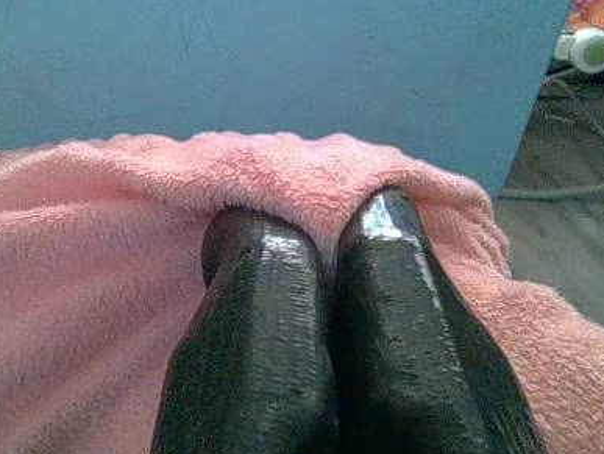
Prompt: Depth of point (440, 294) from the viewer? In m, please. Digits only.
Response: 0.069

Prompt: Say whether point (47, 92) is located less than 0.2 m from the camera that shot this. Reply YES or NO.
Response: NO

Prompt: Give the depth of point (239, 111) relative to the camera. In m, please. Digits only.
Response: 0.361

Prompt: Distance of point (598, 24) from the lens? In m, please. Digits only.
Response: 1.235

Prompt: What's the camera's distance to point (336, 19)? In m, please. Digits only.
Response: 0.323

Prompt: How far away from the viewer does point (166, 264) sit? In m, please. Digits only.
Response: 0.101

